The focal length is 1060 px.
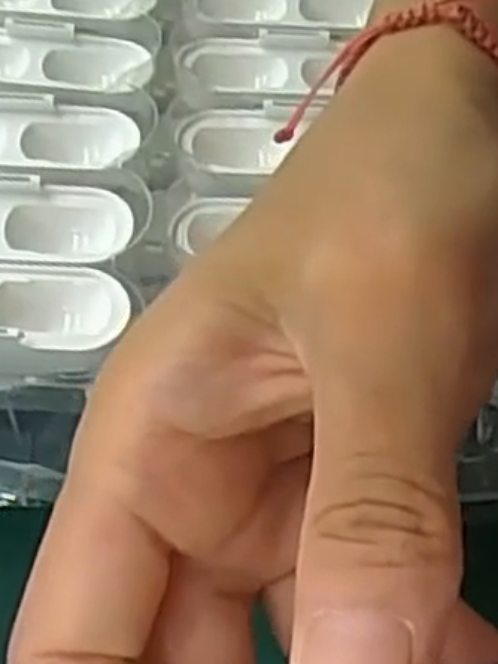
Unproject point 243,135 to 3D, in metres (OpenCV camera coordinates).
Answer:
(-0.001, -0.054, 0.287)

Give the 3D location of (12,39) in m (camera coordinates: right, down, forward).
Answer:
(-0.069, -0.085, 0.301)

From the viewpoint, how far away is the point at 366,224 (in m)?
0.144

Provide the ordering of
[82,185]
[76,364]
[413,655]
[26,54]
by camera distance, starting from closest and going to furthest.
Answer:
[413,655] < [76,364] < [82,185] < [26,54]

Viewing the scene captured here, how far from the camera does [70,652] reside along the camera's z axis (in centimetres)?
15.7

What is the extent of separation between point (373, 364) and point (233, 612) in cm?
5.7

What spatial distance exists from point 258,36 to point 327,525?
201 millimetres

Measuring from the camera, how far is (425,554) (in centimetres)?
13.9

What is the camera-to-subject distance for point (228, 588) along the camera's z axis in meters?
0.176

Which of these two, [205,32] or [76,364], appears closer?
[76,364]

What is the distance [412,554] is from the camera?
0.139 metres

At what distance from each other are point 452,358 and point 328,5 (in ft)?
0.701

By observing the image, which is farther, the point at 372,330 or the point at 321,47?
the point at 321,47

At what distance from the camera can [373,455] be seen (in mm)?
139

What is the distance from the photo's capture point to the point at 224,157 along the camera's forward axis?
0.923 ft

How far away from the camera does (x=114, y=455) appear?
0.512 feet

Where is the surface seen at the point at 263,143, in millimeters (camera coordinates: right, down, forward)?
(4, -51, 287)

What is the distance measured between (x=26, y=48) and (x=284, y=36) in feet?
0.248

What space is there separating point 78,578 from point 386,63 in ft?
0.344

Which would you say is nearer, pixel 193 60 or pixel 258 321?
pixel 258 321

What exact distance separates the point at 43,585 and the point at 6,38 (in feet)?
0.633

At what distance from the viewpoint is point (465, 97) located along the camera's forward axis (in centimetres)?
17.8

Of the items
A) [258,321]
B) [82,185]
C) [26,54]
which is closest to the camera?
[258,321]
